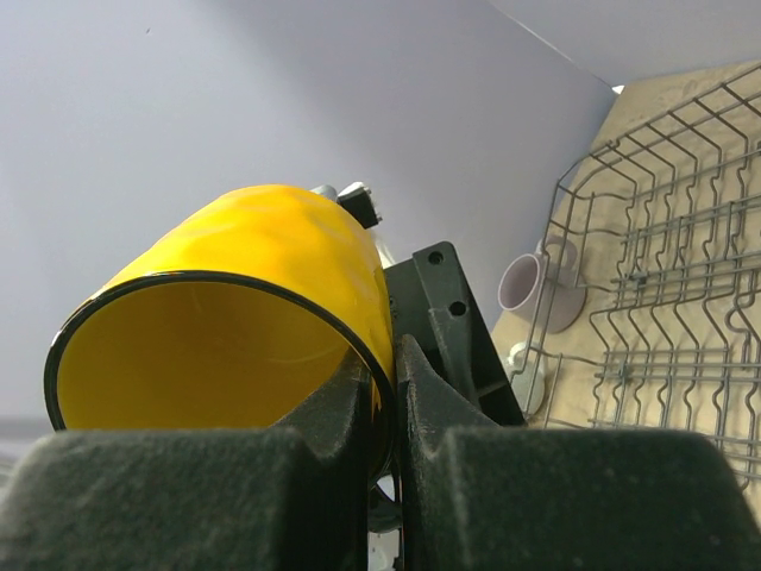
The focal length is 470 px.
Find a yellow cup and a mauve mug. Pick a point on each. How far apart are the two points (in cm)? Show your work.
Yellow cup: at (244, 308), depth ≈ 16.6 cm
Mauve mug: at (524, 276), depth ≈ 70.7 cm
Gap across the image ≈ 26.0 cm
Depth gap = 70.7 - 16.6 = 54.1 cm
Straight-line distance = √(gap across the image² + depth gap²) = √(26.0² + 54.1²) = 60.0 cm
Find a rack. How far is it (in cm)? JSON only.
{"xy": [659, 208], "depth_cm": 60.2}
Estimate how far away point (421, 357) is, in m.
0.119
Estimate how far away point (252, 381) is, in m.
0.163
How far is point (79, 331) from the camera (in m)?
0.109
